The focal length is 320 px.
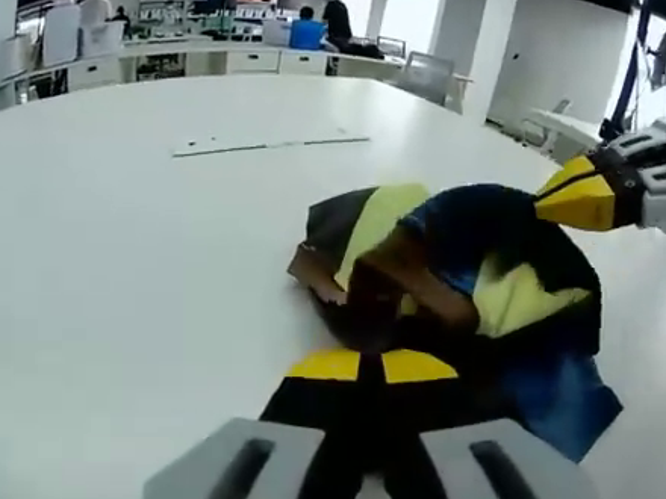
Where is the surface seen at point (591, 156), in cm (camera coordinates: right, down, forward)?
(17.2, -5.8, 15.6)

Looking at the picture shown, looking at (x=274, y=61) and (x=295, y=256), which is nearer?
(x=295, y=256)

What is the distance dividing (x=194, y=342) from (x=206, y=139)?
0.321 metres

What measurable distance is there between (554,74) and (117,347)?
5335mm

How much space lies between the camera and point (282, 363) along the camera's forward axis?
16.6 cm

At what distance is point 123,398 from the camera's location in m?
0.128

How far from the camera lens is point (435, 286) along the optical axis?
0.152 meters

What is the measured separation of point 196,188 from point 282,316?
0.591ft

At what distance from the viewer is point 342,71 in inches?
129.48

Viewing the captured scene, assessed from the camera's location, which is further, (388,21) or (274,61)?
(388,21)

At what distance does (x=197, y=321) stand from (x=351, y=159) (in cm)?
29.7

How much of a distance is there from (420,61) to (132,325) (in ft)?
10.225

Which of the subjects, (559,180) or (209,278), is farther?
(209,278)

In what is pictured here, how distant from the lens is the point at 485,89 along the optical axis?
12.465 feet

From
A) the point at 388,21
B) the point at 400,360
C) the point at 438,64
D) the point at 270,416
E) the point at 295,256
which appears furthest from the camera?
the point at 388,21

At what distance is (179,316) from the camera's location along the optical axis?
178 mm

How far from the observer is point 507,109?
4226 millimetres

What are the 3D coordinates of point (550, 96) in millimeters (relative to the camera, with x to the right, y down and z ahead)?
(3217, -2234, 3553)

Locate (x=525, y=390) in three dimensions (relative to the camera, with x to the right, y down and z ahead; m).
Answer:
(0.102, 0.082, 0.141)

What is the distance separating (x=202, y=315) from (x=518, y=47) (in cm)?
560.1

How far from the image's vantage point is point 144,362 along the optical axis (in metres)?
0.149

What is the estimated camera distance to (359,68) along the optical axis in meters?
3.050

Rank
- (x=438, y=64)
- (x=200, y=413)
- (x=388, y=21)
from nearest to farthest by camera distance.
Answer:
(x=200, y=413)
(x=438, y=64)
(x=388, y=21)
